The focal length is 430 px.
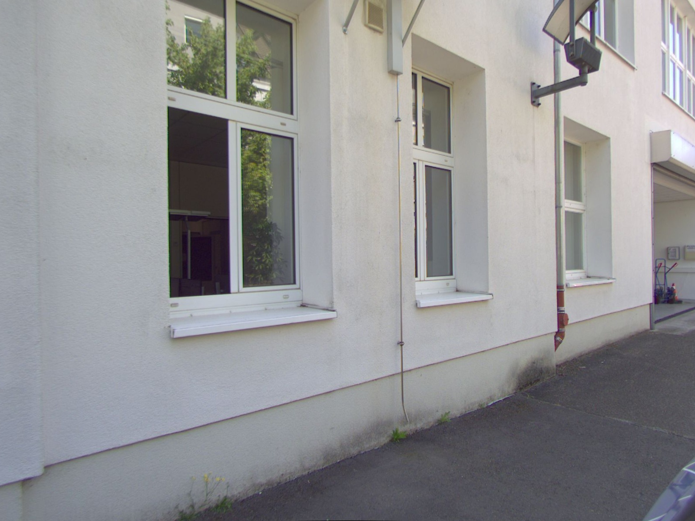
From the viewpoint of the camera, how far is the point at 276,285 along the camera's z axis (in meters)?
3.29

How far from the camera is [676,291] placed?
1269 centimetres

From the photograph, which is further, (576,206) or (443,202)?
(576,206)

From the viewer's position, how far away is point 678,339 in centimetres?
718

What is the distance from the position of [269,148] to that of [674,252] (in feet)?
46.9

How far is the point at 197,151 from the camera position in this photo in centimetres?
694

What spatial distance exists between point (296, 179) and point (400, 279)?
1.16 m

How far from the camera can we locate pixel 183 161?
7529mm

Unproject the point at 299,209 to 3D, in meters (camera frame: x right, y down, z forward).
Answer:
(-0.39, -0.39, 3.44)

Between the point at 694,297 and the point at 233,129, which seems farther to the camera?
the point at 694,297

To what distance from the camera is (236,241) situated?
10.1 ft

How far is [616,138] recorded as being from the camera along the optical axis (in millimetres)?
7203

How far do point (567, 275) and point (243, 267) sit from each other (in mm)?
5594

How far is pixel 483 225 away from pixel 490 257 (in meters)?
0.34

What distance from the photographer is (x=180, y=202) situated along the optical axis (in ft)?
24.6

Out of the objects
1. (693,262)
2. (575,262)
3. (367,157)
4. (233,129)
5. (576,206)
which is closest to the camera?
(233,129)

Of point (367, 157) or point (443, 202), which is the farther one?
point (443, 202)

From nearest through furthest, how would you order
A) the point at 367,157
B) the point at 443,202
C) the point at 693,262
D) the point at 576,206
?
the point at 367,157
the point at 443,202
the point at 576,206
the point at 693,262

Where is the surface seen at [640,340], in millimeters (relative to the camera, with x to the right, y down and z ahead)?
(4908, 1286, 7230)

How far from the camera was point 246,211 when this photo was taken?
10.0 ft

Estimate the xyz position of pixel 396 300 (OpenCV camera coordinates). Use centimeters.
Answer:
(40, 31, 356)

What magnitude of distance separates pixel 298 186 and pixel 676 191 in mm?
12697

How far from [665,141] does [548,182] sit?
5.09m
